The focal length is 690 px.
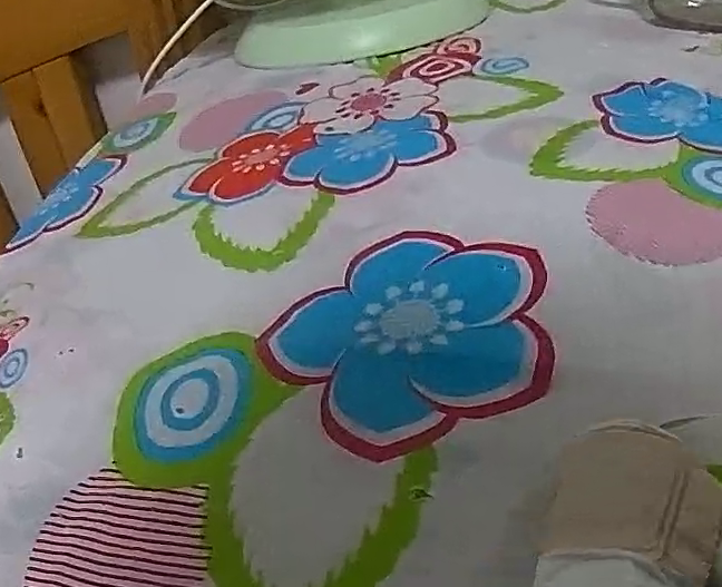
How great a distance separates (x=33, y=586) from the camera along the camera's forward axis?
0.157m

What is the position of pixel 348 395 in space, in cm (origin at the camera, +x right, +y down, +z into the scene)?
(-0.3, 2.7, 18.2)

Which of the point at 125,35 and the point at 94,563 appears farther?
the point at 125,35

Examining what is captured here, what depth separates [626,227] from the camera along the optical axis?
0.720 ft

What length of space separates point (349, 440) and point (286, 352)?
0.134ft

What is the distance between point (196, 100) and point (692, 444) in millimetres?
358

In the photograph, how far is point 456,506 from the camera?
0.147m

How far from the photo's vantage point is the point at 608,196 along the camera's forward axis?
237mm

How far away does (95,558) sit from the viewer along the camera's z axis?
0.159 metres

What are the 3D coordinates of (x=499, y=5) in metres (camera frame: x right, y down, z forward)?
(0.086, -0.218, 0.475)

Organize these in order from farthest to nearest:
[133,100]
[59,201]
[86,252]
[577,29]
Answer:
[133,100] → [577,29] → [59,201] → [86,252]

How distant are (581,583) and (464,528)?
3.8 centimetres

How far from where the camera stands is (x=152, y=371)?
0.210 metres

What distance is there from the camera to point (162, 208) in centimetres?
29.8

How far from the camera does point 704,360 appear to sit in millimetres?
166

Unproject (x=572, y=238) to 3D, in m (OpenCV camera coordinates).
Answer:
(0.068, -0.019, 0.219)

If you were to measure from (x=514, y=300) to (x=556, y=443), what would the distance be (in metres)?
0.056

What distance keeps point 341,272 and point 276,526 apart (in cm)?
9.6

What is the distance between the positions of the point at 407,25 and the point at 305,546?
348 mm

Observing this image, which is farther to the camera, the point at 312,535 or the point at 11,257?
the point at 11,257

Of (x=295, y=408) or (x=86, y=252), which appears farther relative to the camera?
(x=86, y=252)

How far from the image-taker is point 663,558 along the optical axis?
106 mm

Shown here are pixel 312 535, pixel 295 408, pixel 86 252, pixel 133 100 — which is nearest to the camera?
pixel 312 535
